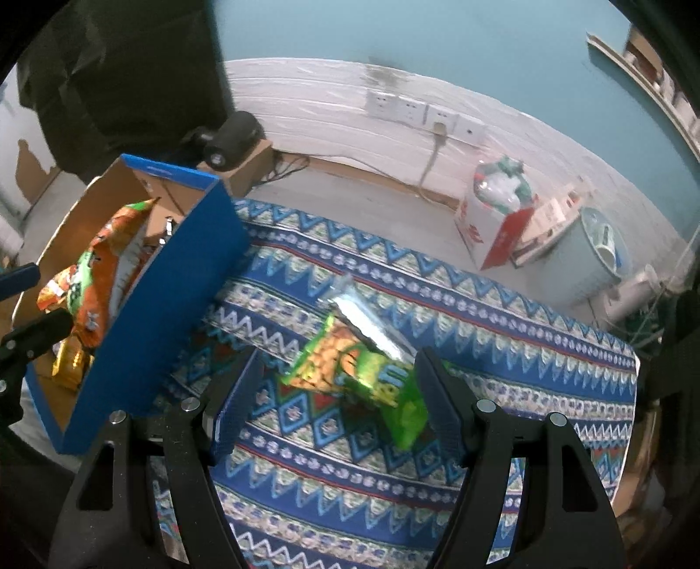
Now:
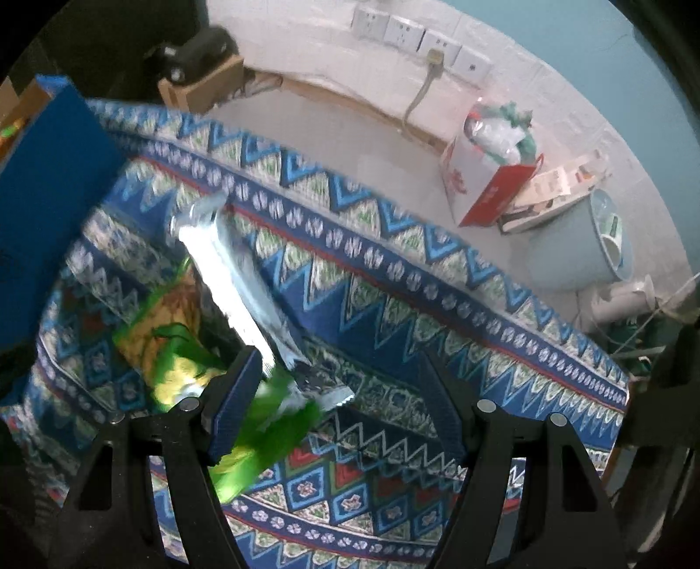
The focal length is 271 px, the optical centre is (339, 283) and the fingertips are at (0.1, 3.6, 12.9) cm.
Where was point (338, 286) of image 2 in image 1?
[431, 320]
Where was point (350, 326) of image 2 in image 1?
[442, 342]
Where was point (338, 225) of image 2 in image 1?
[427, 284]
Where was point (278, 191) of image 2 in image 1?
[386, 267]
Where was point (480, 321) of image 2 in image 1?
[513, 325]
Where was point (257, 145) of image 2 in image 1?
[364, 237]
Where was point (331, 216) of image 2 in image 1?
[422, 279]
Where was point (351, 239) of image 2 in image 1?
[434, 291]
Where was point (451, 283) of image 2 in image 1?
[493, 306]
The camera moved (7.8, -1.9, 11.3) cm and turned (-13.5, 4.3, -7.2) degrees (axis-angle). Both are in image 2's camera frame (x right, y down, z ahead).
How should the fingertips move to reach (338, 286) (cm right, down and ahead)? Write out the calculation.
In image 1: (431, 320)
Lens distortion: too large to triangulate
Depth by eye ≈ 17.6 cm
Right of the camera = (x - centre x) · depth / focal length = (338 - 339) · 17.6 / 271 = -0.1 cm
Down from the camera = (y - centre y) · depth / focal length = (286 - 283) · 17.6 / 271 = 0.2 cm
Offset = (right, down, depth) - fingertips = (-0.1, 0.2, 17.6) - (0.1, 3.6, 12.9) = (-0.2, -3.4, 4.7) cm
Between the fingers? no
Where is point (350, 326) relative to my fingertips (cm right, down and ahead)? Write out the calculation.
In image 1: (442, 342)
Lens distortion: too large to triangulate
Depth by eye ≈ 17.6 cm
Right of the camera = (x - centre x) · depth / focal length = (350 - 339) · 17.6 / 271 = 0.7 cm
Down from the camera = (y - centre y) · depth / focal length = (326 - 283) · 17.6 / 271 = 2.8 cm
Offset = (right, down, depth) - fingertips = (0.7, 2.8, 17.6) - (0.1, 3.6, 12.9) = (0.6, -0.8, 4.7) cm
Between the fingers? no
